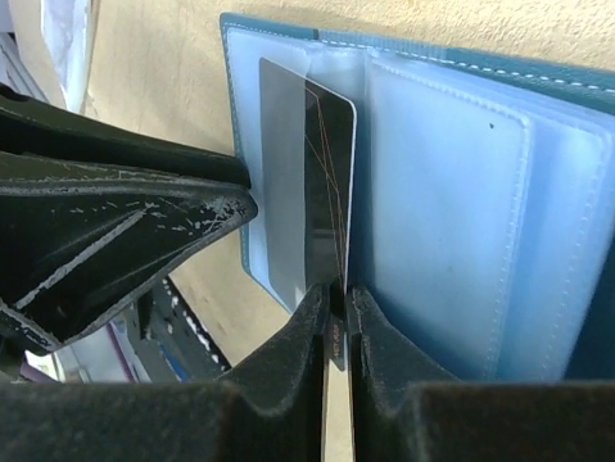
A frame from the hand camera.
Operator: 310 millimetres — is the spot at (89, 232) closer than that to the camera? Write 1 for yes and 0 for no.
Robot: 1
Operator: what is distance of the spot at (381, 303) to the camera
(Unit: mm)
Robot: 131 millimetres
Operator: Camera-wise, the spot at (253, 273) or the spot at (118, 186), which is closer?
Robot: the spot at (118, 186)
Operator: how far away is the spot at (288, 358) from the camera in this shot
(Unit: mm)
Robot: 89 millimetres
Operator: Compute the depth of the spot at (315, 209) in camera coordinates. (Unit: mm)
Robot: 143 millimetres
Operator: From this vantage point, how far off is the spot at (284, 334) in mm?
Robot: 102 millimetres
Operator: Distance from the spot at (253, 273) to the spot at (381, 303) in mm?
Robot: 77 millimetres
